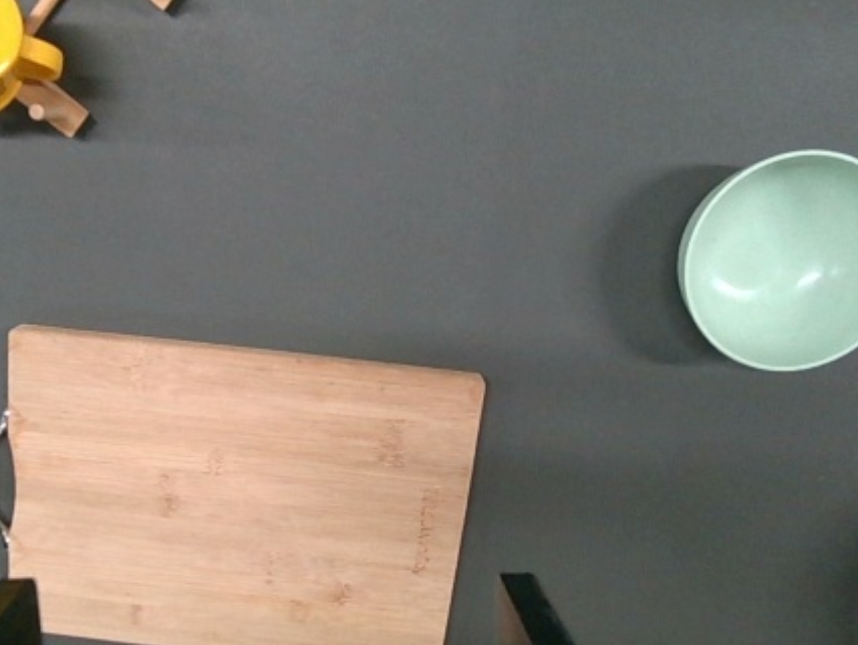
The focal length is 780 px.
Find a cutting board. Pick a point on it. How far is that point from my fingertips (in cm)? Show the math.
Where the fingertips would meet: at (271, 626), depth ≈ 16.4 cm
Cutting board: at (244, 496), depth ≈ 56.3 cm
Forward = object depth - fingertip depth = 56.3 - 16.4 = 39.9 cm
Right of the fingertips ≈ -4.4 cm
Down from the fingertips ≈ 5.7 cm
Straight-line distance = √(forward² + right² + down²) = √(39.9² + (-4.4)² + 5.7²) = 40.5 cm
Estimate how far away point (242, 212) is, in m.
0.53
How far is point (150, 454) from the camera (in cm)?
55.8
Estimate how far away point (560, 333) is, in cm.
54.0
